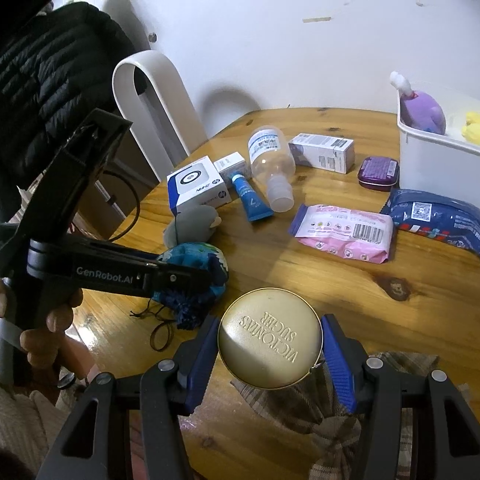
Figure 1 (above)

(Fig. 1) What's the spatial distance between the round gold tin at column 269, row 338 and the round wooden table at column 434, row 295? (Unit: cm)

approximately 14.9 cm

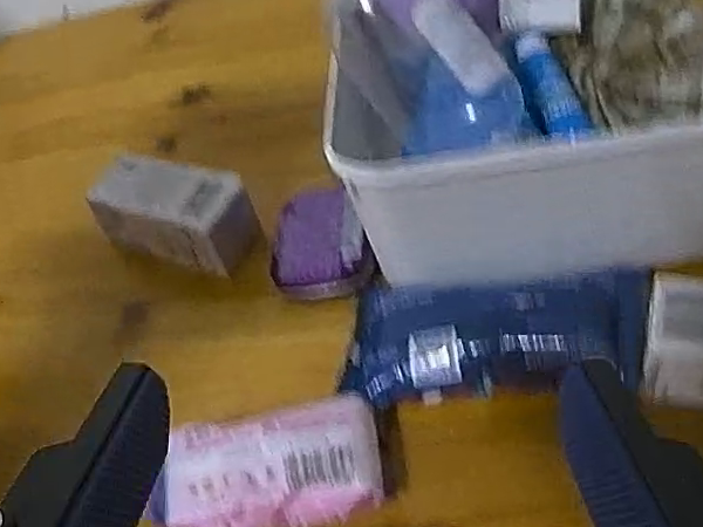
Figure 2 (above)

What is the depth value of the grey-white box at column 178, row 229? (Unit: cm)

approximately 34.7 cm

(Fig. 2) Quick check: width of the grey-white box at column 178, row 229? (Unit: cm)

approximately 5.3 cm

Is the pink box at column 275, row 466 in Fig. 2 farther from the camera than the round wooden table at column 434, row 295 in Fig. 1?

yes

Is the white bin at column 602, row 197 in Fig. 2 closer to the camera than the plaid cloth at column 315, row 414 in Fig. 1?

no

